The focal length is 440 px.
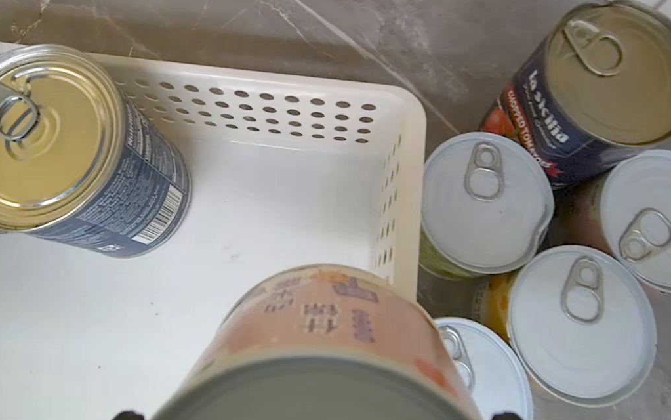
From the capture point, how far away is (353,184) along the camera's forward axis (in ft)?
1.02

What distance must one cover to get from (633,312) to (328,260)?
17.0cm

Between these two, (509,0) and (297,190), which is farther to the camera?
(509,0)

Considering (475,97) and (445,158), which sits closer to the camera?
(445,158)

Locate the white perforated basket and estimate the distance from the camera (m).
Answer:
(406, 142), 0.233 m

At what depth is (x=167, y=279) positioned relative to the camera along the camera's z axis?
294 millimetres

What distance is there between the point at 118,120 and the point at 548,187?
0.23 m

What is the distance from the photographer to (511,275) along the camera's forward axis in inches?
9.98

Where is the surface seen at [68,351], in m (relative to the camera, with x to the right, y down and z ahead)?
(-0.174, 0.085, 0.283)

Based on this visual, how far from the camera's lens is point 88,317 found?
287 mm

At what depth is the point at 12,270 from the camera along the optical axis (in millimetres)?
290

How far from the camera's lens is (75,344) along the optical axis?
0.28 meters

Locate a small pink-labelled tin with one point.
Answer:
[321,386]

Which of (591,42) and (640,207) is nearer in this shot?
(591,42)

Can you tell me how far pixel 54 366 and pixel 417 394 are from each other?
11.47 inches

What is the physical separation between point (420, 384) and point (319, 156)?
0.25 meters

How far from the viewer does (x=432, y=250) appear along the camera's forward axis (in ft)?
0.82

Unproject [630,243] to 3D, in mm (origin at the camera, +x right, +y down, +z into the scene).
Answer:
(159, 16, 252)

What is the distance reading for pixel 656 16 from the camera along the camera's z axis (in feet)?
0.74
